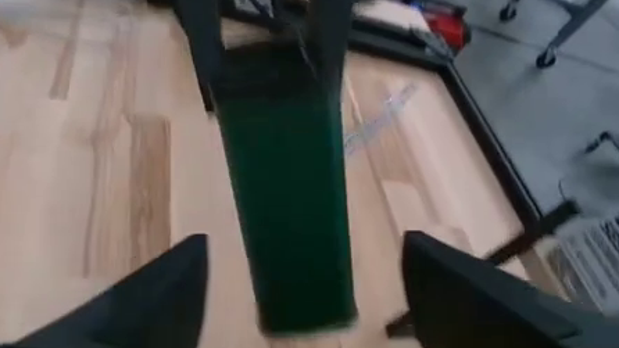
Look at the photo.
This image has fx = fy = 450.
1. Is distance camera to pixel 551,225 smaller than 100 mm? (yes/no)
No.
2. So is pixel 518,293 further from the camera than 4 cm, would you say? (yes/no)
Yes.
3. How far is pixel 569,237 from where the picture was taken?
25.3 cm.
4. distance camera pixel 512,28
361.8 cm.
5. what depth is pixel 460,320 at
8.3 cm.
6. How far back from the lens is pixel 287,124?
11.5 cm.
